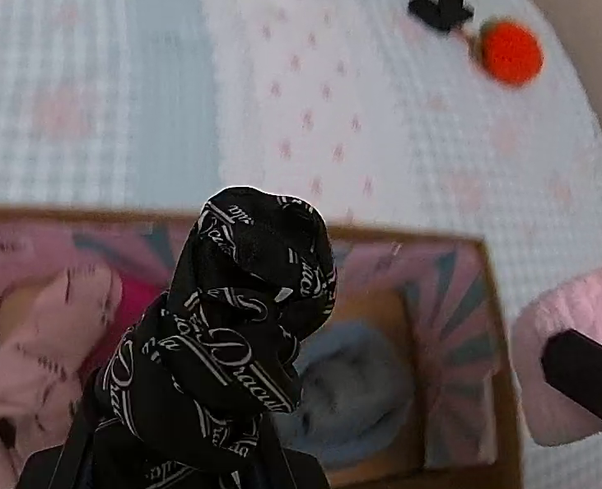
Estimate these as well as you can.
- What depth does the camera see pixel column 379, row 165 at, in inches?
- Approx. 17.6 in
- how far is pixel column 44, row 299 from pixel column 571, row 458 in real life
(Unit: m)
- Approx. 0.489 m
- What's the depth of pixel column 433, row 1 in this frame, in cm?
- Approx. 59.2 cm
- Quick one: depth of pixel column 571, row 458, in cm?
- Approx. 42.6 cm
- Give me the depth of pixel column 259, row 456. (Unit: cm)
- Approx. 9.2 cm
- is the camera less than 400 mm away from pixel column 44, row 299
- Yep
